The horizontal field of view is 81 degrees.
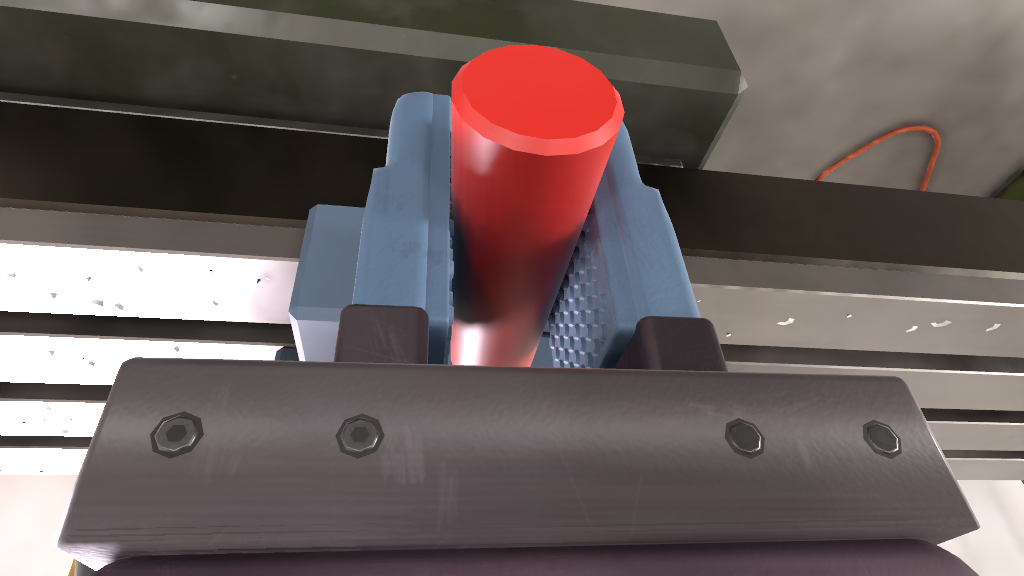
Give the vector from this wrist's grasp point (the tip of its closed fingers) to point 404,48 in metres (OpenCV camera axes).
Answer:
(-0.046, -0.084, 0.141)

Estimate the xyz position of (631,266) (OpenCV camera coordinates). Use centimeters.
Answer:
(1.8, -0.3, 9.1)

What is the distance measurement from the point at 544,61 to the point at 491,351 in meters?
0.058

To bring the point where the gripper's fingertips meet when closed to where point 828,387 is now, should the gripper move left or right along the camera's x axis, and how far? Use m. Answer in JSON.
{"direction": "right", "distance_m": 0.042}

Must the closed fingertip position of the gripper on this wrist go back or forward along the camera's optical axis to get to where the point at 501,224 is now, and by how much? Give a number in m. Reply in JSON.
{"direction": "back", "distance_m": 0.039}

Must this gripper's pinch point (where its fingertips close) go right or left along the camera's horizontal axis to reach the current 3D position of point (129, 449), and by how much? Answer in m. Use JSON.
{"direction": "left", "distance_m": 0.035}

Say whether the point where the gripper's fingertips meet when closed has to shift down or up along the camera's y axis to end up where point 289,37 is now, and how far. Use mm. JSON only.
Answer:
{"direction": "up", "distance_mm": 85}

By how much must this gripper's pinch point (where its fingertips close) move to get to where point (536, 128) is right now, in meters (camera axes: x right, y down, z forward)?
(0.006, 0.004, -0.050)

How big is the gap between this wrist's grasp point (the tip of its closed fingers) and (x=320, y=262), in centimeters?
9.1

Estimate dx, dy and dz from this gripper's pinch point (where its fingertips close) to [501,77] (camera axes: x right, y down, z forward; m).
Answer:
(0.001, -0.005, -0.044)

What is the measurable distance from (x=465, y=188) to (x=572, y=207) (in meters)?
0.016

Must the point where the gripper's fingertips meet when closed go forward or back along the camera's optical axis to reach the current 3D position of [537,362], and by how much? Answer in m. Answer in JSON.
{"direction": "forward", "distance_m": 0.059}

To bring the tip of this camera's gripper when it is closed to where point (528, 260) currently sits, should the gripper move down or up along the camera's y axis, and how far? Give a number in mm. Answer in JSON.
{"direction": "down", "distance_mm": 20}

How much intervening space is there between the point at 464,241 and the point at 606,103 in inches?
1.26

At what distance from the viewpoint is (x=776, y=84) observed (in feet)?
4.774

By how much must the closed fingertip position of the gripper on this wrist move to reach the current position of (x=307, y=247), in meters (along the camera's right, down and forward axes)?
(-0.066, 0.011, 0.070)

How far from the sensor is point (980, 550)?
1961mm

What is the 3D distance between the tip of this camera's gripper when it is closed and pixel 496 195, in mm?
45

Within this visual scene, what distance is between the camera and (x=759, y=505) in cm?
6.4

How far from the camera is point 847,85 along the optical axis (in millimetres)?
1468
